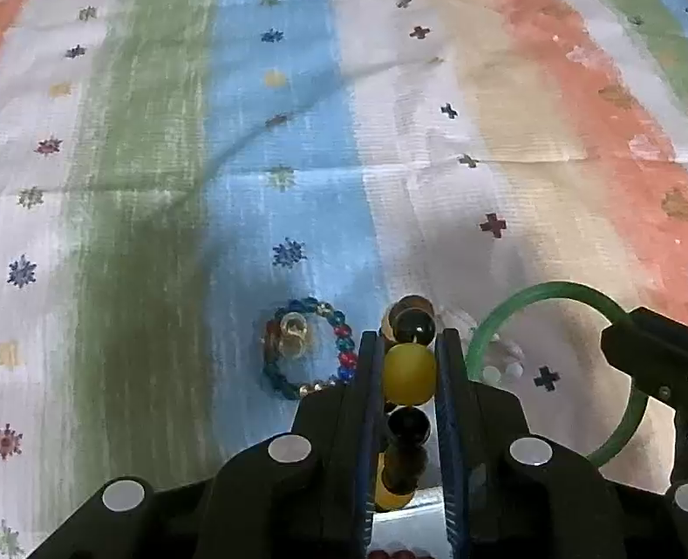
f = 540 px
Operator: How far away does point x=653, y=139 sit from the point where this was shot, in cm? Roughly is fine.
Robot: ~44 cm
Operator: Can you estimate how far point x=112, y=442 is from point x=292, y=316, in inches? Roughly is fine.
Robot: ~5 in
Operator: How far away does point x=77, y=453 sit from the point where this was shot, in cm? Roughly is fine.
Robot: ~26 cm
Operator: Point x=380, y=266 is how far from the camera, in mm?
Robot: ~347 mm
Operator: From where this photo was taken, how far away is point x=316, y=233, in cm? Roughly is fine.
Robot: ~36 cm
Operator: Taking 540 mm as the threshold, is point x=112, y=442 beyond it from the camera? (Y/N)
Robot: N
